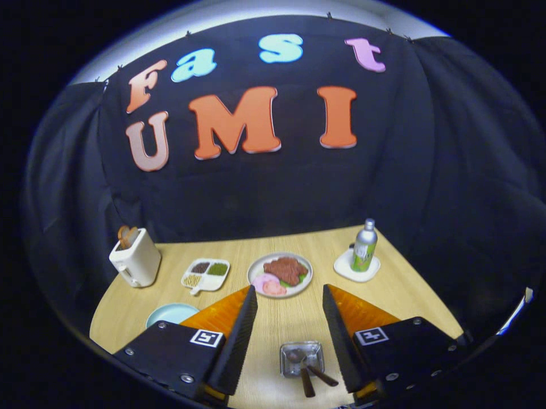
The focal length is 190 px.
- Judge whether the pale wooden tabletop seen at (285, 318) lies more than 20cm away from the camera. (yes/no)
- yes
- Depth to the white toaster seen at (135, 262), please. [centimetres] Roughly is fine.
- 48cm
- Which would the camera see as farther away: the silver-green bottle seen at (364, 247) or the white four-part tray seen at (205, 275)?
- the white four-part tray
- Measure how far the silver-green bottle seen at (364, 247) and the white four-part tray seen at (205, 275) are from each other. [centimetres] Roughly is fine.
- 53cm
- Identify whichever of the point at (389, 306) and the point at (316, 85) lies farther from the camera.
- the point at (316, 85)
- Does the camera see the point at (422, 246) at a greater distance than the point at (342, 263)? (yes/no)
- yes
